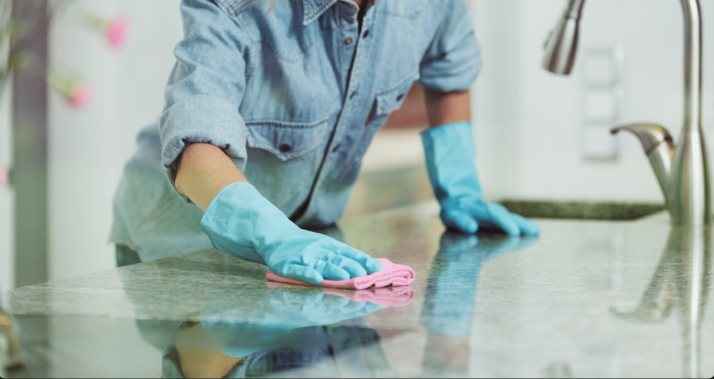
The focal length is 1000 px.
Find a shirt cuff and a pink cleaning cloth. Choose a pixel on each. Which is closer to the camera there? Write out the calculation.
Shirt cuff: at (201, 130), depth ≈ 136.1 cm
Pink cleaning cloth: at (365, 294), depth ≈ 117.7 cm
Depths: 117.7 < 136.1
Closer: pink cleaning cloth
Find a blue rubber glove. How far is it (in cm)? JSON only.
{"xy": [278, 239], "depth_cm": 127.7}
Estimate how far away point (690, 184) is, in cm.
183.9
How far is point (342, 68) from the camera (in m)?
1.648
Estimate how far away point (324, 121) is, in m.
1.666
